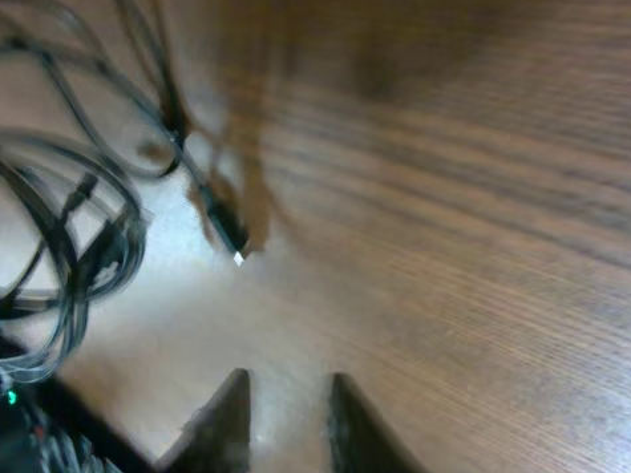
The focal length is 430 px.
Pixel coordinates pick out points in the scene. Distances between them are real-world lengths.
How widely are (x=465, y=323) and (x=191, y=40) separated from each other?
16.0cm

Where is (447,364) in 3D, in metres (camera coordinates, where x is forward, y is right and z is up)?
(0.169, 0.050, -0.049)

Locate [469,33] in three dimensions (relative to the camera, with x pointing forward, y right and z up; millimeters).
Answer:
(125, 44, 58)

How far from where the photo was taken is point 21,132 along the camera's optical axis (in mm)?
301

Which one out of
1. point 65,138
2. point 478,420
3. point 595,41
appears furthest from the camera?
point 65,138

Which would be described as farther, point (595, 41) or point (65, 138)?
point (65, 138)

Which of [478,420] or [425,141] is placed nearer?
[425,141]

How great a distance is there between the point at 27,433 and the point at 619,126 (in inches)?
21.68

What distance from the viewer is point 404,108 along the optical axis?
0.468 feet

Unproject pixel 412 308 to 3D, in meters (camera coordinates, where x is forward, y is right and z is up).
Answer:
(0.168, 0.037, -0.028)

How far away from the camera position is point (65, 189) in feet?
0.96

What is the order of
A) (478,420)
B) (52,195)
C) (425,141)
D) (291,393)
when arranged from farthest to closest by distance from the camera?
1. (52,195)
2. (291,393)
3. (478,420)
4. (425,141)

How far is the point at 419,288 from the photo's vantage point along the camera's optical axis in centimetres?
16.3

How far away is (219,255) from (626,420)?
0.17 meters

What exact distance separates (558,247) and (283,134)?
0.10 metres

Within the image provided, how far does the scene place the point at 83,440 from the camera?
16.62 inches

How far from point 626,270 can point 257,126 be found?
13.6cm

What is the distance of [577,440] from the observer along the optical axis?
0.15 meters

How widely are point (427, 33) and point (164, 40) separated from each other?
0.12m

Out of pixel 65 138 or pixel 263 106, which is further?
pixel 65 138

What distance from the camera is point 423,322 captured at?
6.61 inches

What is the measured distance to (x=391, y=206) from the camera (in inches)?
6.21

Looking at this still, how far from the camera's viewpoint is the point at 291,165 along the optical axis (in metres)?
0.18
